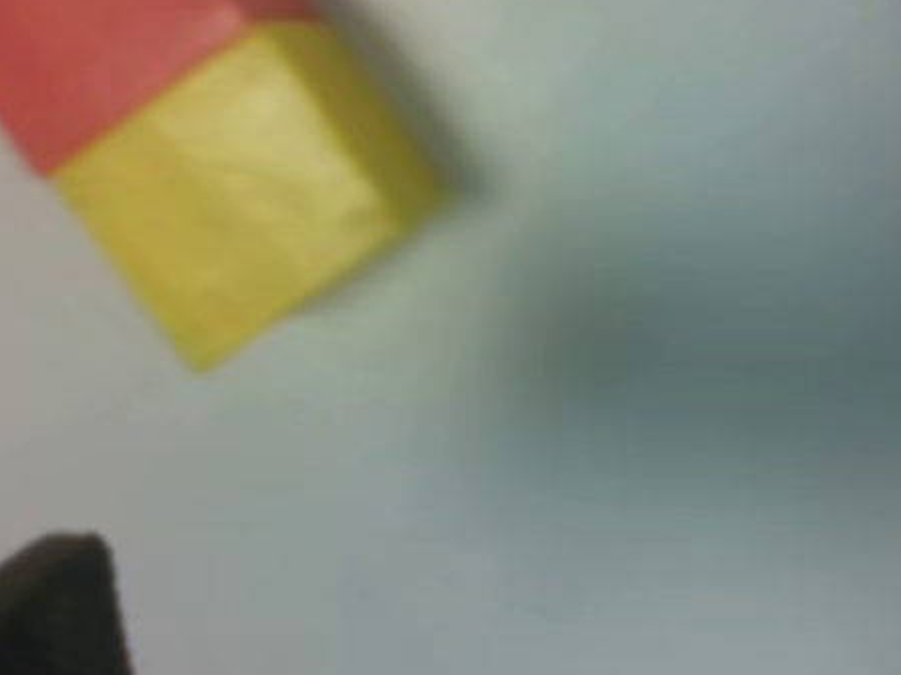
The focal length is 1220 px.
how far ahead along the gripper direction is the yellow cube About 69 millimeters.
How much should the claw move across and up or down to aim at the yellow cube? 43 millimeters left, 18 millimeters up.
